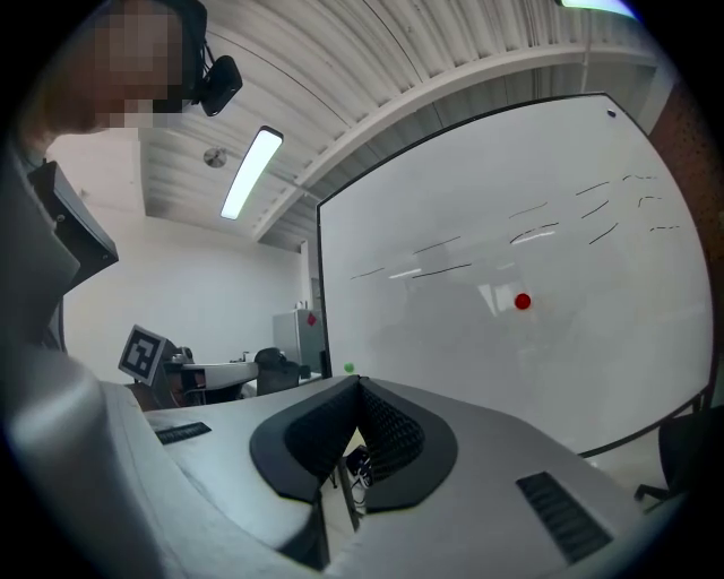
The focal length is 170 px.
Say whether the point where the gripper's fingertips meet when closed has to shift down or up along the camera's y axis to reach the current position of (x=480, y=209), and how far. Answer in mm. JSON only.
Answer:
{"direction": "up", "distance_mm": 252}

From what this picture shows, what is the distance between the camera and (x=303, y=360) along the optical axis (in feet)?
8.177

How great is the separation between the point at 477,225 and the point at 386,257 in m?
0.268

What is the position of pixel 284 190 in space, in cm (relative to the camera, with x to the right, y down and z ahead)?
(-111.2, -138.8, 214.4)

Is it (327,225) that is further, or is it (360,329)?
(327,225)

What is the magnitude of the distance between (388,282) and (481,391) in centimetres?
37.8

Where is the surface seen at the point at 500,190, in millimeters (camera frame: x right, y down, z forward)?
(358, -250, 335)

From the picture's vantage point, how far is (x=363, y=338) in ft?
1.723

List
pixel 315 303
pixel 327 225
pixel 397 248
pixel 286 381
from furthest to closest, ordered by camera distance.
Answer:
1. pixel 315 303
2. pixel 286 381
3. pixel 327 225
4. pixel 397 248

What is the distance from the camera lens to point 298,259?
3.607 m

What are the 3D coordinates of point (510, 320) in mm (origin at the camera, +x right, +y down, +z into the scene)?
(332, 75, 308)

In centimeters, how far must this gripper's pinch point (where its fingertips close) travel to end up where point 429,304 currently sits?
36.5

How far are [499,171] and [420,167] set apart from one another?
24.1 centimetres

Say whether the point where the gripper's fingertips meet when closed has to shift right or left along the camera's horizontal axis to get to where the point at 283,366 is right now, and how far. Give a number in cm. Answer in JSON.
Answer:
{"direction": "left", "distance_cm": 64.2}

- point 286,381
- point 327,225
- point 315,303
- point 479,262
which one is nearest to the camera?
point 479,262

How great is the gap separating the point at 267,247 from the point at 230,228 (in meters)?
0.789

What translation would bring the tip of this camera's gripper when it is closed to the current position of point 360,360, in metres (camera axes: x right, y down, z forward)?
(0.002, 0.181, 0.416)

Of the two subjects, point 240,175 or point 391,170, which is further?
point 240,175

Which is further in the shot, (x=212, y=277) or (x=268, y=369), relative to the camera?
(x=212, y=277)

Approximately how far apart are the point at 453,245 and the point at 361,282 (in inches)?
11.60

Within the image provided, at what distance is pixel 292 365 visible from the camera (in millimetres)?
1246

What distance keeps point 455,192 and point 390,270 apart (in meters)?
0.291

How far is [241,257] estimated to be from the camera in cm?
267.0

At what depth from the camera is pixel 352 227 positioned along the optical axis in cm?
60.8

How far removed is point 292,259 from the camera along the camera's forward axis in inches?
137.49

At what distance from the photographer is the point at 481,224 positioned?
1.193ft

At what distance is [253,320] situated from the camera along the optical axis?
8.680 ft
